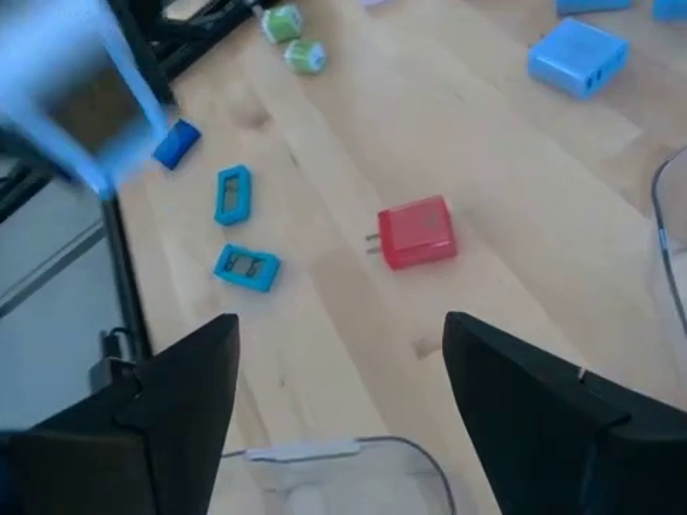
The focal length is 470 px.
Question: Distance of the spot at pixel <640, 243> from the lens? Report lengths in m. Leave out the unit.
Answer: 0.337

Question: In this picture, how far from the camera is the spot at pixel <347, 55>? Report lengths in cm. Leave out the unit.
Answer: 53.5

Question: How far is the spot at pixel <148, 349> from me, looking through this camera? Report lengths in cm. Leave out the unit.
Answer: 47.7

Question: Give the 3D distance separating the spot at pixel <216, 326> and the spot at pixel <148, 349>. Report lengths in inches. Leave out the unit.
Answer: 17.0

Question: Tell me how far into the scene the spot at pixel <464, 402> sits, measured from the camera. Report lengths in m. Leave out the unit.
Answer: 0.099

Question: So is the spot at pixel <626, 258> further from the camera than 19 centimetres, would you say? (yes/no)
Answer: yes

